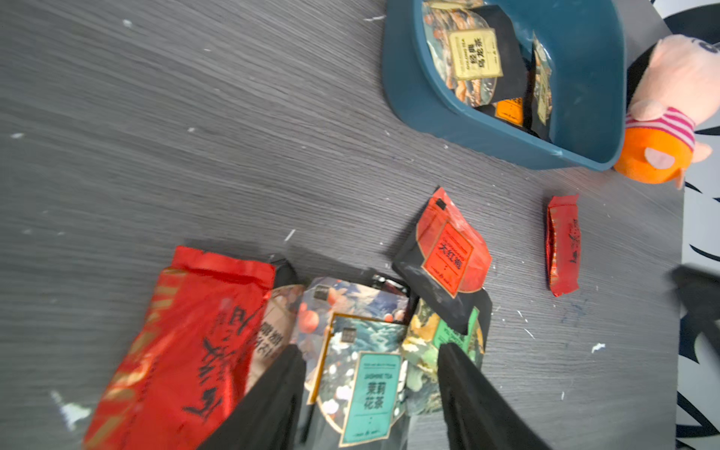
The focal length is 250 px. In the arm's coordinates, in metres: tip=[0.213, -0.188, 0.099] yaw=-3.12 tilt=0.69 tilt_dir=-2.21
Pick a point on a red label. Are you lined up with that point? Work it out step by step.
Red label: pixel (446, 261)
Going straight down, the gripper lands at: (318, 315)
Error right in the picture ≈ 0.106 m
Error up in the picture ≈ 0.025 m
Picture right, in the arm's axes = (cos(yaw), sin(yaw)) = (cos(-3.12), sin(-3.12)) = (-1.000, -0.022)
Picture up, in the arm's axes = (-sin(yaw), cos(yaw)) = (0.022, -1.000)
Move = error right × picture right + error up × picture up = 0.106 × (-1.000, -0.022) + 0.025 × (0.022, -1.000) = (-0.105, -0.027) m
New position = tip + move = (0.213, -0.188) + (-0.105, -0.027) = (0.108, -0.215) m
Distance to move = √((-0.105)² + (-0.027)²) = 0.108 m
Lined up (within 0.02 m)? 0.108 ≥ 0.02, so no
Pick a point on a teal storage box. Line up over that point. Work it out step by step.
Teal storage box: pixel (576, 27)
Going straight down, the gripper lands at: (318, 315)
Error right in the picture ≈ 0.258 m
Error up in the picture ≈ 0.240 m
Picture right, in the arm's axes = (cos(yaw), sin(yaw)) = (cos(-3.12), sin(-3.12)) = (-1.000, -0.022)
Picture up, in the arm's axes = (-sin(yaw), cos(yaw)) = (0.022, -1.000)
Move = error right × picture right + error up × picture up = 0.258 × (-1.000, -0.022) + 0.240 × (0.022, -1.000) = (-0.253, -0.246) m
New position = tip + move = (0.213, -0.188) + (-0.253, -0.246) = (-0.040, -0.434) m
Distance to move = √((-0.253)² + (-0.246)²) = 0.353 m
Already lined up (within 0.02 m)? 0.353 ≥ 0.02, so no
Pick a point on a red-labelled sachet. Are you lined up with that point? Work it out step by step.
Red-labelled sachet: pixel (563, 227)
Going straight down, the gripper lands at: (318, 315)
Error right in the picture ≈ 0.281 m
Error up in the picture ≈ 0.052 m
Picture right, in the arm's axes = (cos(yaw), sin(yaw)) = (cos(-3.12), sin(-3.12)) = (-1.000, -0.022)
Picture up, in the arm's axes = (-sin(yaw), cos(yaw)) = (0.022, -1.000)
Move = error right × picture right + error up × picture up = 0.281 × (-1.000, -0.022) + 0.052 × (0.022, -1.000) = (-0.280, -0.058) m
New position = tip + move = (0.213, -0.188) + (-0.280, -0.058) = (-0.067, -0.246) m
Distance to move = √((-0.280)² + (-0.058)²) = 0.286 m
Lined up (within 0.02 m)? 0.286 ≥ 0.02, so no
